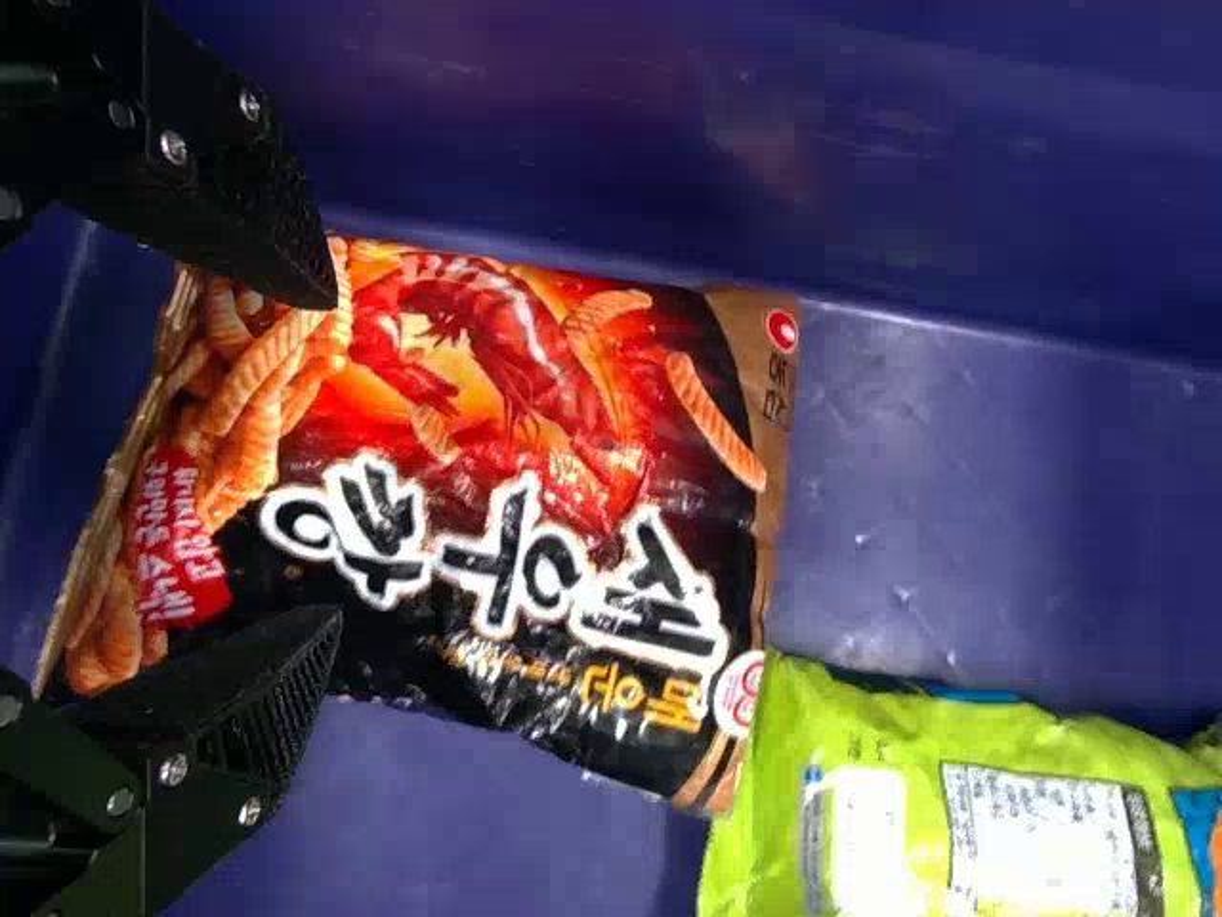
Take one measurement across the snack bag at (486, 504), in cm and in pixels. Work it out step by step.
Real size ≈ 19.3 cm
Endpoints: (127, 437), (771, 558)
Size in the image = √((771 - 127)² + (558 - 437)²) = 655 px
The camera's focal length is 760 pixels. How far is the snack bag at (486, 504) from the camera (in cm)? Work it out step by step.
Depth = focal length · real size / size in the image = 760 · 19.3 / 655 = 22.4 cm
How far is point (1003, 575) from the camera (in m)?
0.28
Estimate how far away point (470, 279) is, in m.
0.23
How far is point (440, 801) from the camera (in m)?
0.25
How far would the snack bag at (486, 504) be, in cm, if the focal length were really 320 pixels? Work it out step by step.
Depth = focal length · real size / size in the image = 320 · 19.3 / 655 = 9.4 cm
